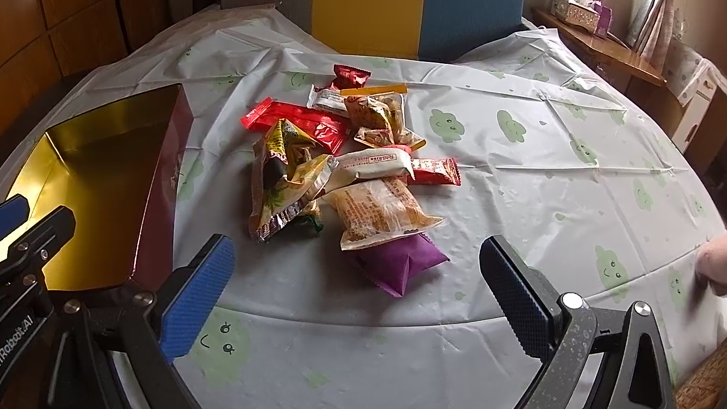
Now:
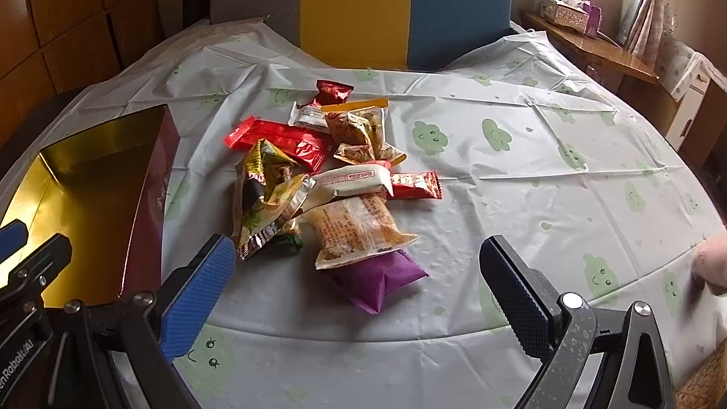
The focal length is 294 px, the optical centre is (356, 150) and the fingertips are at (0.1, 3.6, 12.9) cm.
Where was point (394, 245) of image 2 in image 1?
[419, 227]
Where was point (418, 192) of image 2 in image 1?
[438, 178]
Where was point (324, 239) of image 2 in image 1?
[348, 219]
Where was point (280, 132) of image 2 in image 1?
[298, 114]
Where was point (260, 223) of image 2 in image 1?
[282, 203]
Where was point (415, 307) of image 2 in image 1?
[436, 291]
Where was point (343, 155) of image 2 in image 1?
[363, 138]
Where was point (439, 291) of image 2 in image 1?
[459, 276]
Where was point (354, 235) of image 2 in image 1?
[380, 216]
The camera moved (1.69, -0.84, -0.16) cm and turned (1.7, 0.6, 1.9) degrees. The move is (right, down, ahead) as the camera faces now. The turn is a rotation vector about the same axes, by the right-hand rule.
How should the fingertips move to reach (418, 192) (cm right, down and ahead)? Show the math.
Match in image 1: (438, 178)
Lens distortion: too large to triangulate
Depth by eye ≈ 27.5 cm
Right of the camera = (x - centre x) * depth / focal length = (418 - 356) * 27.5 / 294 = 5.8 cm
Down from the camera = (y - centre y) * depth / focal length = (192 - 150) * 27.5 / 294 = 3.9 cm
From the fingertips = (right, down, depth) - fingertips = (5.8, 3.9, 27.5) - (0.1, 3.6, 12.9) = (5.7, 0.3, 14.6) cm
Would the fingertips close on that exact spot? no
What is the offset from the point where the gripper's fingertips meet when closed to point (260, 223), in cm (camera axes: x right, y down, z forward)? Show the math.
Match in image 1: (282, 203)
Lens distortion: too large to triangulate
Depth by eye ≈ 19.7 cm
Right of the camera ≈ -6.9 cm
Down from the camera ≈ 5.2 cm
From the fingertips = (right, down, depth) - fingertips = (-6.9, 5.2, 19.7) - (0.1, 3.6, 12.9) = (-7.0, 1.6, 6.8) cm
Would the fingertips close on that exact spot? no
